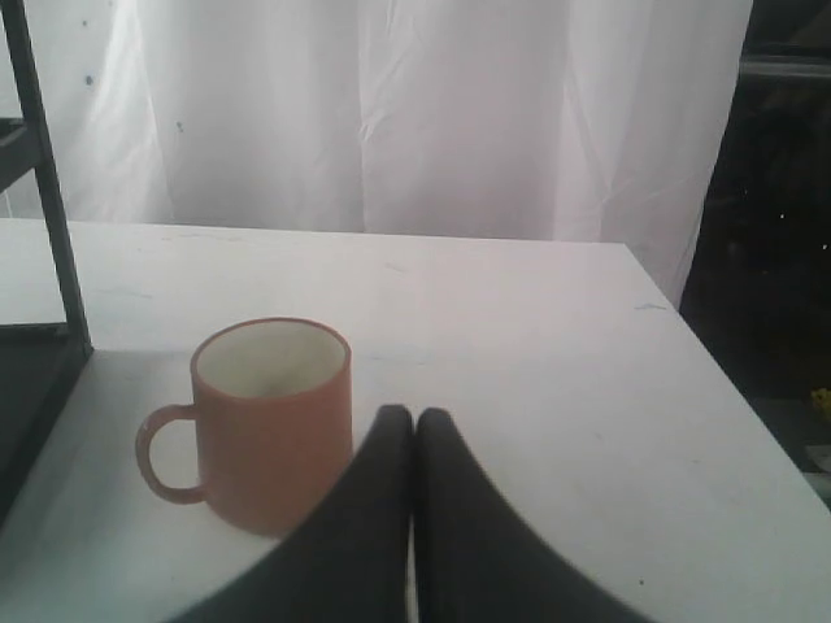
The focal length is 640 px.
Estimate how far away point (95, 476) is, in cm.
37.6
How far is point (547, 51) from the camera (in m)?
0.740
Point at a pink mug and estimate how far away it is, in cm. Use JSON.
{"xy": [270, 421], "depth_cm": 30.7}
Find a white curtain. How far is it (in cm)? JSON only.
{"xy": [391, 117], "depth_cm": 76.7}
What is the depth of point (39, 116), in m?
0.418
